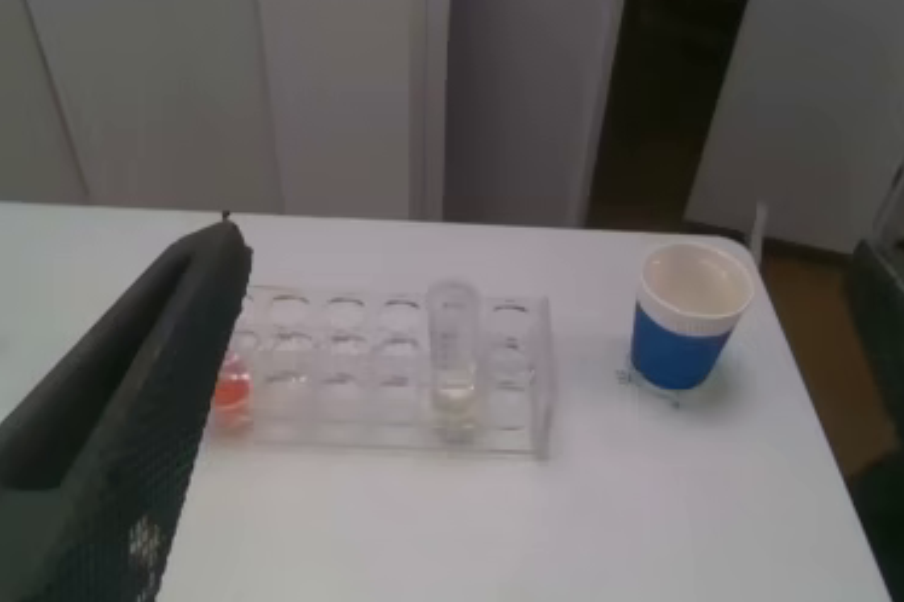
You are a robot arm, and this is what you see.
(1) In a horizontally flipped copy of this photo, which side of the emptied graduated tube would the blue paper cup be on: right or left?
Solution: Left
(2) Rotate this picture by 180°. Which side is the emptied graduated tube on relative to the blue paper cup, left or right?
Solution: Right
